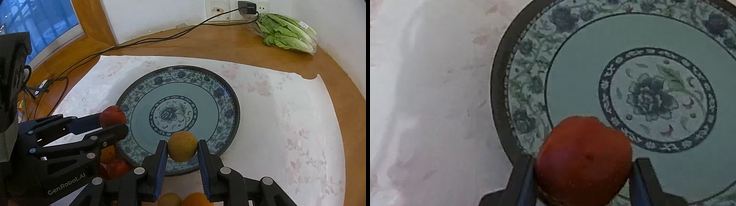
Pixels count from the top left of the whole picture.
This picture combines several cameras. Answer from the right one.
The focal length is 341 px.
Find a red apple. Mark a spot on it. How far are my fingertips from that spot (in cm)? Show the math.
Where the fingertips would meet: pixel (579, 167), depth ≈ 13.1 cm
Red apple: pixel (583, 163), depth ≈ 10.3 cm
Forward = object depth - fingertip depth = 10.3 - 13.1 = -2.8 cm
Right of the fingertips ≈ 0.1 cm
Down from the fingertips ≈ -0.8 cm
Straight-line distance = √(forward² + right² + down²) = √((-2.8)² + 0.1² + (-0.8)²) = 2.9 cm
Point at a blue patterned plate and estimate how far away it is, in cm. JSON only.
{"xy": [706, 22], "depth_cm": 21.2}
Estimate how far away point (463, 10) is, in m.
0.217
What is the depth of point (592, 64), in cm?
18.8
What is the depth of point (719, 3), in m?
0.211
